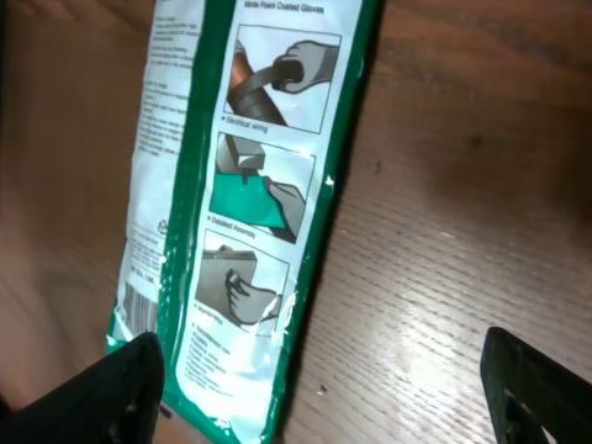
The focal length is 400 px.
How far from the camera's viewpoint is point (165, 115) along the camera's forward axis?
211mm

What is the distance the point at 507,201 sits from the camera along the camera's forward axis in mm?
133

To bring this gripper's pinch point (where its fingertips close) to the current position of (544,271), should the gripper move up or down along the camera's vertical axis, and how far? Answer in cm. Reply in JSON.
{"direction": "up", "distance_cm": 1.8}

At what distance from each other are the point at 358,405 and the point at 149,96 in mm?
189

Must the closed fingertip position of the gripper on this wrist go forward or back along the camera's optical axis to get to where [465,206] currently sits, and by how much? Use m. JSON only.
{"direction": "forward", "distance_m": 0.046}

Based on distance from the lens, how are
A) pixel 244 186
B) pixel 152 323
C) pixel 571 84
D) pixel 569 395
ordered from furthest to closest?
pixel 152 323
pixel 244 186
pixel 571 84
pixel 569 395

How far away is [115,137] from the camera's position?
0.872ft

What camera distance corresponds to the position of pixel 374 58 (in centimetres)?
15.7

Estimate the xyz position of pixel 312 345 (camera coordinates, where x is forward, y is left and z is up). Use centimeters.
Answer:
(18.8, -0.8, -5.8)

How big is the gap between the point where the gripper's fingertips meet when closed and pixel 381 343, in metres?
0.080

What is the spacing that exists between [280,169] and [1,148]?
33.2cm

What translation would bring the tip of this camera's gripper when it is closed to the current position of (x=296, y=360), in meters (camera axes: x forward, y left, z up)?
(0.099, 0.004, -0.033)

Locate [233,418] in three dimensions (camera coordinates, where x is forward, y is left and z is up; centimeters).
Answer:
(20.4, 3.1, -10.0)

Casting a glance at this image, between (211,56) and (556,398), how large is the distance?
0.605ft

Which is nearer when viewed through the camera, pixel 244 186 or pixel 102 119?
pixel 244 186

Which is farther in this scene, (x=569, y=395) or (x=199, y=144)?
(x=199, y=144)

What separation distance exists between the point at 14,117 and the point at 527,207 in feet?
1.306

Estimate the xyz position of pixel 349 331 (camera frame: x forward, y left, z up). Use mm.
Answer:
(175, -24, -48)

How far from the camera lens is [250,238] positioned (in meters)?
0.188

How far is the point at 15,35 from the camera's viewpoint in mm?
338

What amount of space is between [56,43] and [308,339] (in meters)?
0.284

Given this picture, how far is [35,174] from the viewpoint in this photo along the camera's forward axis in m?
0.339

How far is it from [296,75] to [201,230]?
8.8 centimetres

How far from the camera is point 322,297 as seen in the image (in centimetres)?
18.3

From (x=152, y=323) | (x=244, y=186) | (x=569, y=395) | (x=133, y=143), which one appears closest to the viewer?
(x=569, y=395)

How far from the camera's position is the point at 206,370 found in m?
0.207

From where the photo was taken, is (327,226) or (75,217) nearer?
(327,226)
